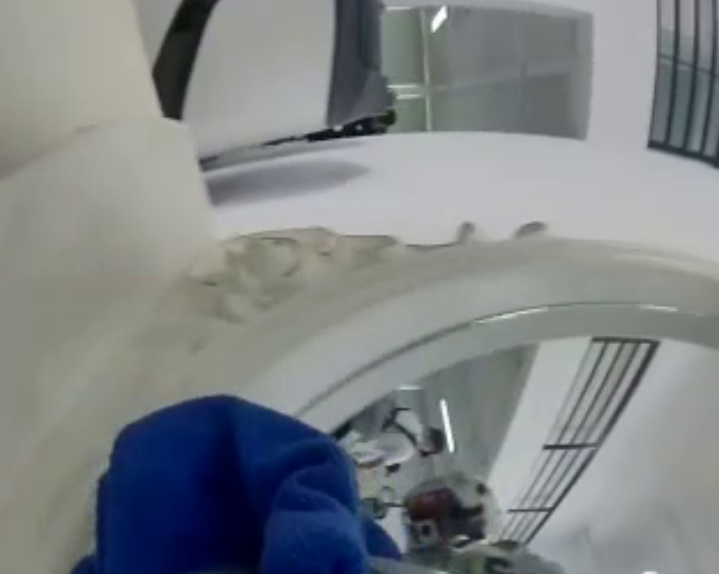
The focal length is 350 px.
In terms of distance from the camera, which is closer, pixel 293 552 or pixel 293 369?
pixel 293 552

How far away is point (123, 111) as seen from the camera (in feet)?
1.089

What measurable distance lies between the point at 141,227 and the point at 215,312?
0.111 metres

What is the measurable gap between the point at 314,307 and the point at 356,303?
0.076 ft

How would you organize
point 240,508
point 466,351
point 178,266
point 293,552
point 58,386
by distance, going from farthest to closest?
1. point 178,266
2. point 466,351
3. point 58,386
4. point 240,508
5. point 293,552

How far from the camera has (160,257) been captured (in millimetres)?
272

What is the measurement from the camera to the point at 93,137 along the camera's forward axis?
21.1 cm

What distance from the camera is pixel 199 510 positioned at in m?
0.088

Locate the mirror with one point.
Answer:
[653,469]

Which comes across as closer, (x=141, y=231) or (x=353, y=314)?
(x=353, y=314)

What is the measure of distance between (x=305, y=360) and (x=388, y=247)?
13.4 centimetres

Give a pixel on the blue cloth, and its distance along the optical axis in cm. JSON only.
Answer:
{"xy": [229, 487], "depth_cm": 9.2}

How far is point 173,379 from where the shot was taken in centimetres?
15.1

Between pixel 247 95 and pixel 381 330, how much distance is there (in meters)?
0.553

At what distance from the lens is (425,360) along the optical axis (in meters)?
0.215

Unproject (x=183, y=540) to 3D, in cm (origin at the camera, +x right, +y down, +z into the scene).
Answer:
(-5.6, 7.8, 8.2)

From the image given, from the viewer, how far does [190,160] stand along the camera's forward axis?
34.3cm

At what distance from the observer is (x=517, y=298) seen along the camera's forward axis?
23.4 centimetres

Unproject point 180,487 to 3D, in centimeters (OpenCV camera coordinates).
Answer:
(-5.8, 6.3, 9.1)
